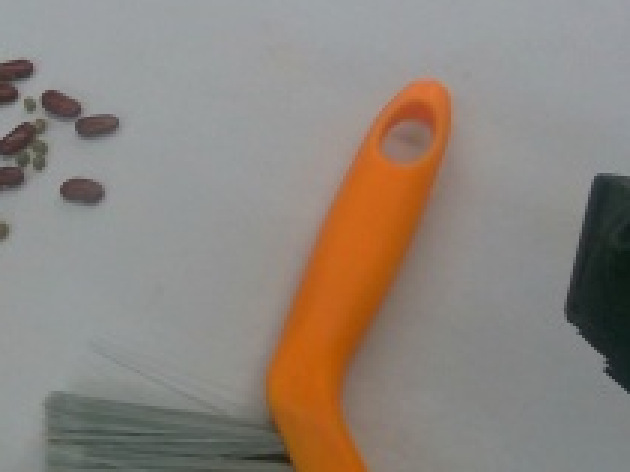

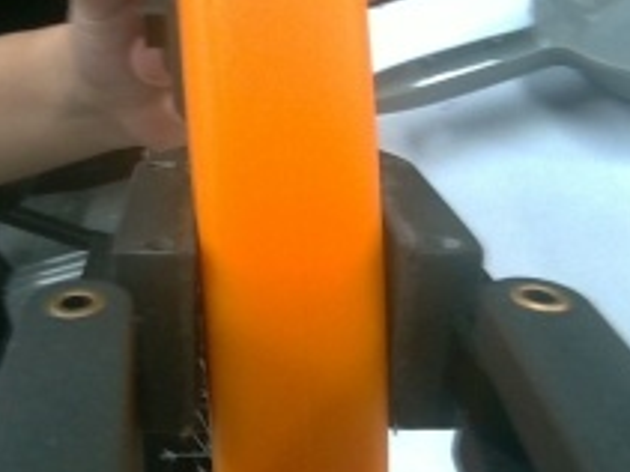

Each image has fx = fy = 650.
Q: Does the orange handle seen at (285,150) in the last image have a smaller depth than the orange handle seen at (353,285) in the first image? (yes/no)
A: yes
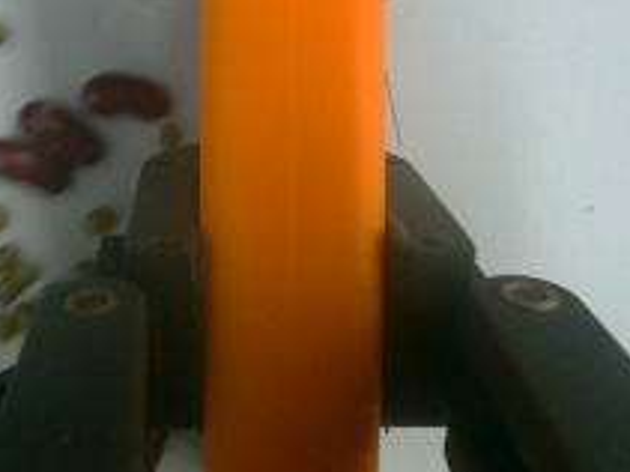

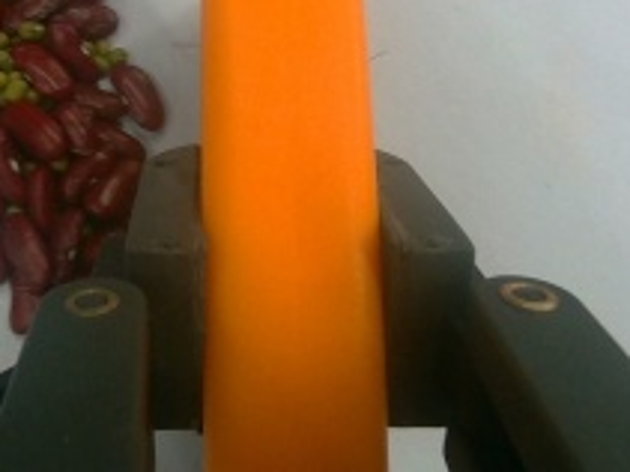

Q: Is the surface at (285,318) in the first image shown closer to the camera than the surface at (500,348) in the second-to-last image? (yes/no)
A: no
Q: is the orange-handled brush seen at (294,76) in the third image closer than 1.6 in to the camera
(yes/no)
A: no
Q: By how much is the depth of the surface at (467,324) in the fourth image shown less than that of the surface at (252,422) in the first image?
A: 3.9 in
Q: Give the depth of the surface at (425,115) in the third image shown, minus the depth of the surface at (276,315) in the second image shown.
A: 3.4 in
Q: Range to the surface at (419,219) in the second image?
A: 3.2 in
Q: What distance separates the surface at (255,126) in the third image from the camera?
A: 2.5 in
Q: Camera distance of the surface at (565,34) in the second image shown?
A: 14.2 in
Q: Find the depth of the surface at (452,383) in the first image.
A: 7.1 in
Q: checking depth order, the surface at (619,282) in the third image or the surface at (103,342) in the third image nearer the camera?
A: the surface at (103,342) in the third image
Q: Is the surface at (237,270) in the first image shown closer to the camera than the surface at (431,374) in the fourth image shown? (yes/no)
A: no
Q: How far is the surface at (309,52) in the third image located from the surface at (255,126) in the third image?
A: 0.4 in
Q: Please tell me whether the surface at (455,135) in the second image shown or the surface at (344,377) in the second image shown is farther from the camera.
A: the surface at (455,135) in the second image shown
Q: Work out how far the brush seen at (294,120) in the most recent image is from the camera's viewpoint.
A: 3.2 in
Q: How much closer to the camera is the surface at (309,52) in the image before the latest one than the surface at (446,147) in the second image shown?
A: 10.7 in
